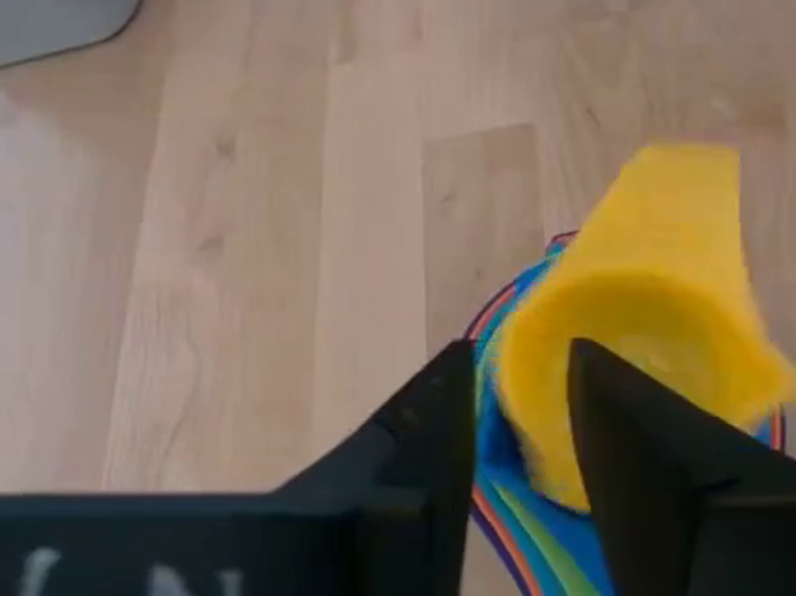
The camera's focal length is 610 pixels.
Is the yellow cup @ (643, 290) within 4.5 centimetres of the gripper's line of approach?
yes
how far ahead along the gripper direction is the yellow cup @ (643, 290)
2.7 centimetres
